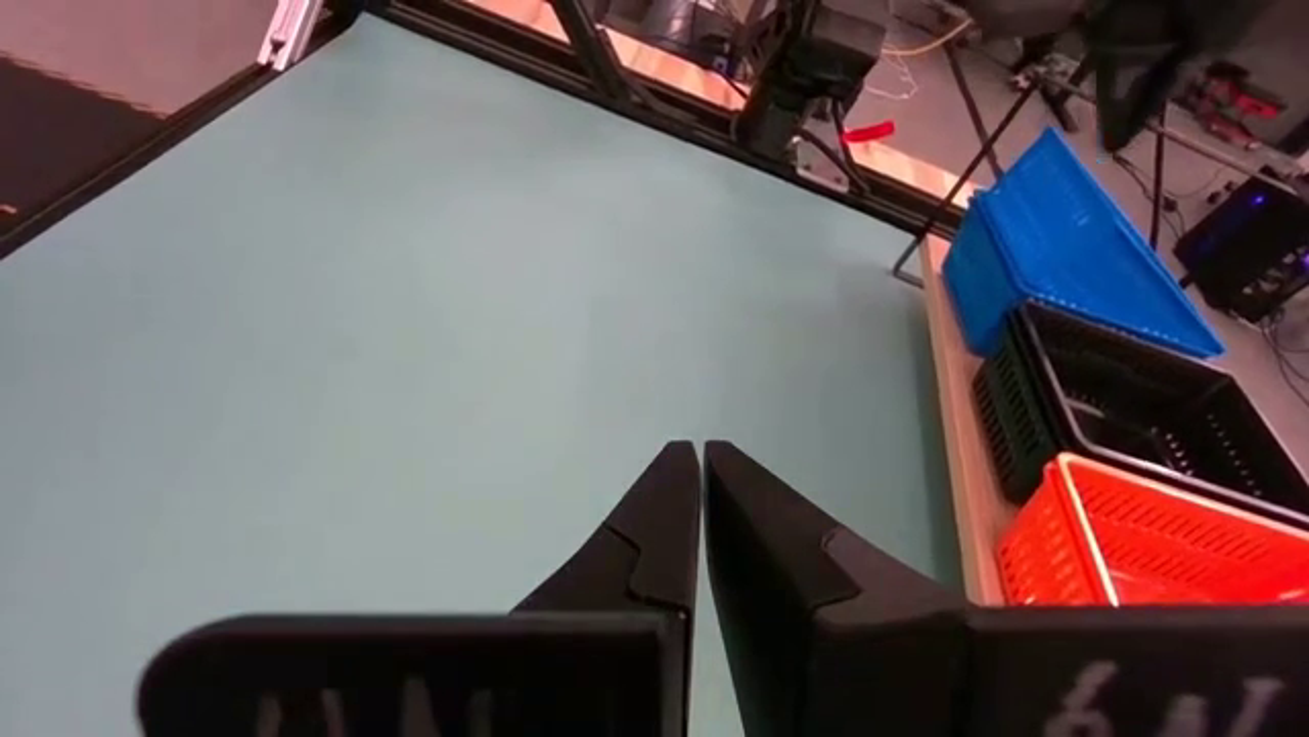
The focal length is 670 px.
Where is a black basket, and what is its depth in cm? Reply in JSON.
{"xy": [1089, 392], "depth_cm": 41.3}
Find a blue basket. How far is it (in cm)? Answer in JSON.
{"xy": [1052, 248], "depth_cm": 48.7}
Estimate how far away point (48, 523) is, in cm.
24.8
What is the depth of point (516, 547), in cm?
30.0
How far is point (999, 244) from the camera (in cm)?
42.3
